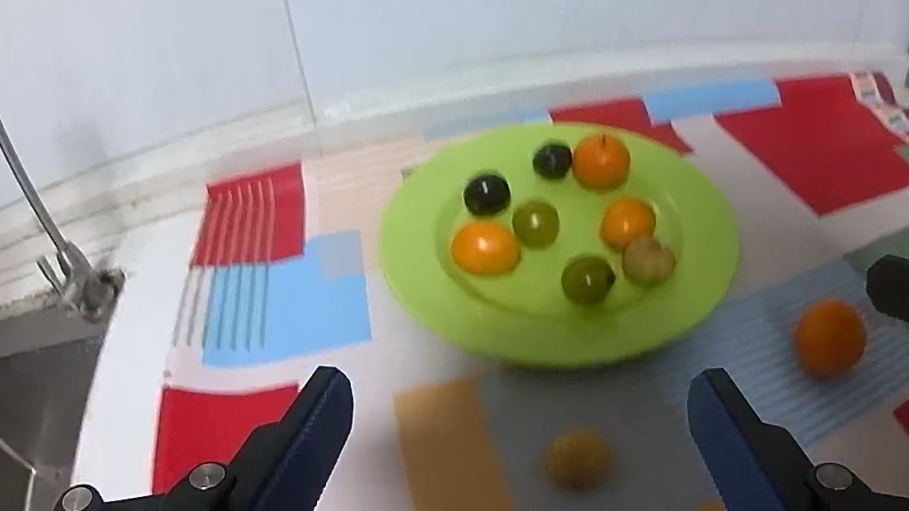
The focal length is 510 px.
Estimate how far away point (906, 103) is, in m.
0.471
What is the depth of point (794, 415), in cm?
21.4
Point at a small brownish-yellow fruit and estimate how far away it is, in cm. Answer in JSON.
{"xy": [578, 459], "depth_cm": 18.9}
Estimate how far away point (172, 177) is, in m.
0.349
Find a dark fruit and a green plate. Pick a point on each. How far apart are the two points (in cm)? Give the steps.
Dark fruit: pixel (486, 195), depth ≈ 31.9 cm
Green plate: pixel (518, 318), depth ≈ 25.8 cm
Offset across the image ≈ 7.1 cm
Depth offset = 31.9 − 25.8 = 6.1 cm
Distance = √(offset across the image² + depth offset²) = √(7.1² + 6.1²) = 9.4 cm
